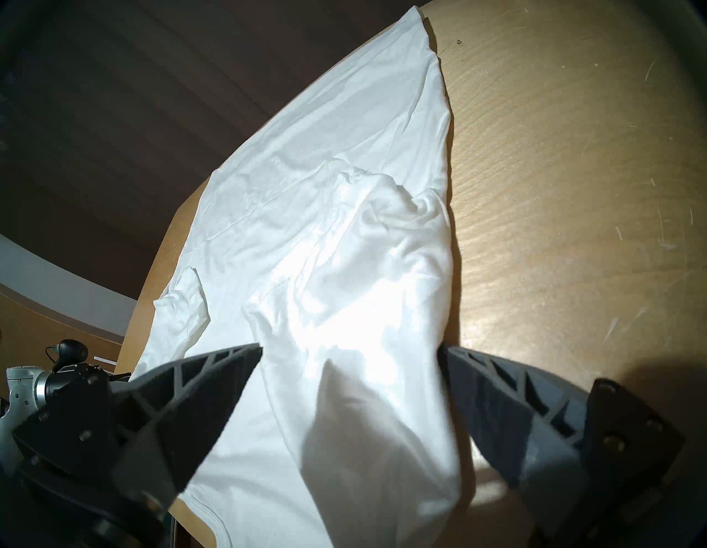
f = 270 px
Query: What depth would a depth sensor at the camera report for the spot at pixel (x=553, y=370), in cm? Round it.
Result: Roughly 9 cm from the viewpoint.
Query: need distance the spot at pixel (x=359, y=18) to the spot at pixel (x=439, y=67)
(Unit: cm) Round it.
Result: Around 76 cm, point to point.
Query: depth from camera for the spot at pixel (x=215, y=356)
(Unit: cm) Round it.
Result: Close to 9 cm.
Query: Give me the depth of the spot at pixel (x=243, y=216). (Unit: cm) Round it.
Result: The spot at pixel (x=243, y=216) sits about 34 cm away.
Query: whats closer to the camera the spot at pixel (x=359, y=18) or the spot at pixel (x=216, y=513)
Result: Closer: the spot at pixel (x=216, y=513)
